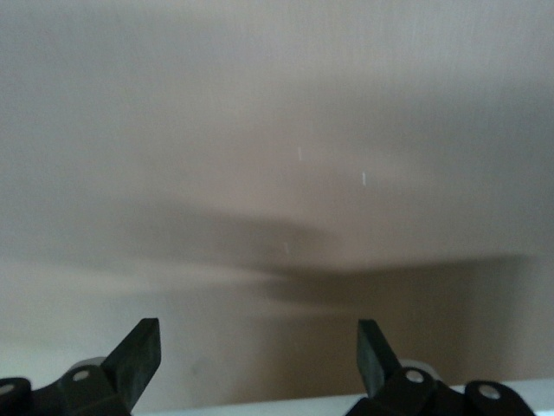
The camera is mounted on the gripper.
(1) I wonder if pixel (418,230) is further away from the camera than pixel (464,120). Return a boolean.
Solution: True
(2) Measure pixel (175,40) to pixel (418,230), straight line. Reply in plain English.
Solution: The real-world distance between pixel (175,40) and pixel (418,230) is approximately 6.1 inches.
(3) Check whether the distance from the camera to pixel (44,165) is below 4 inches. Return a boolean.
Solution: False
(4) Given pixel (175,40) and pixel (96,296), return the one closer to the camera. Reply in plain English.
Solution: In this photo, of pixel (175,40) and pixel (96,296), the one closer to the camera is pixel (175,40).
